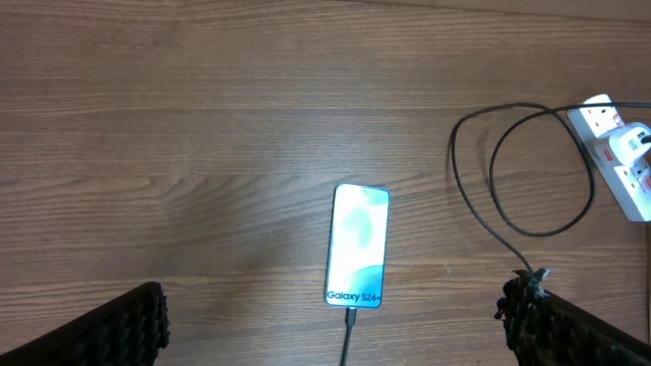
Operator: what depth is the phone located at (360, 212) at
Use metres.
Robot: 0.444 metres
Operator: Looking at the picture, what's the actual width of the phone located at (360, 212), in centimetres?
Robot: 7.5 centimetres
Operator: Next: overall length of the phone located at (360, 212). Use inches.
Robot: 6.2 inches
